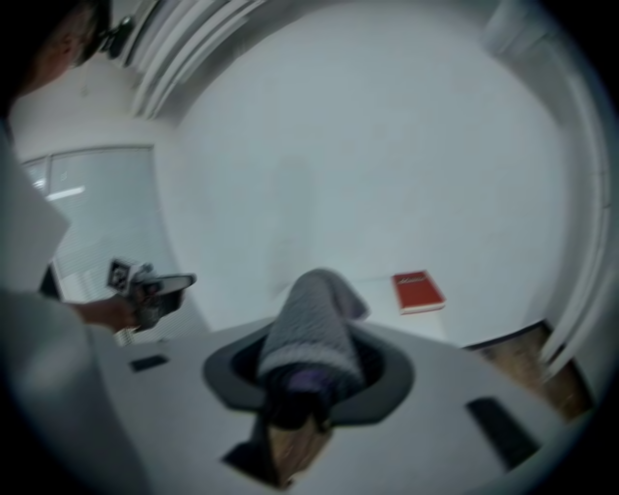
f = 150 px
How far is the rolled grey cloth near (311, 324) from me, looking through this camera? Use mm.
It's about 60 millimetres away.
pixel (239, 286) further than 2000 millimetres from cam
no
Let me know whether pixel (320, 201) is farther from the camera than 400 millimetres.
yes
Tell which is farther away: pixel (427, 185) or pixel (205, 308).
pixel (205, 308)
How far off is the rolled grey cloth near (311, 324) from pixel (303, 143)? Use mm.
Estimated: 838 millimetres.
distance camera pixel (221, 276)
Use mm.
About 1076 millimetres from the camera.
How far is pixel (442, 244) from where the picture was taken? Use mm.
It's roughly 565 millimetres from the lens.
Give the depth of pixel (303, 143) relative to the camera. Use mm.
The camera is 677 millimetres from pixel (303, 143).
